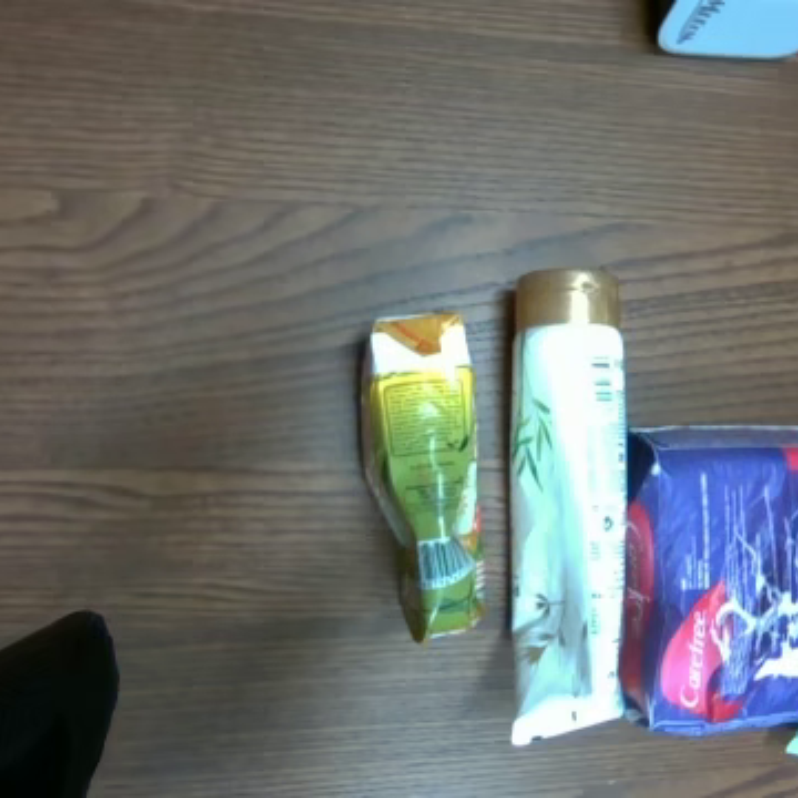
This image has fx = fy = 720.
Input: Give me the side offset to the white bottle @ (568,395), measured from the fingertips.
A: left by 0.038 metres
B: right by 0.038 metres
Output: B
Input: In this picture, how far from the camera is the white bottle @ (568,395)?
A: 0.181 metres
B: 0.107 metres
C: 0.307 metres
D: 0.522 metres
Output: C
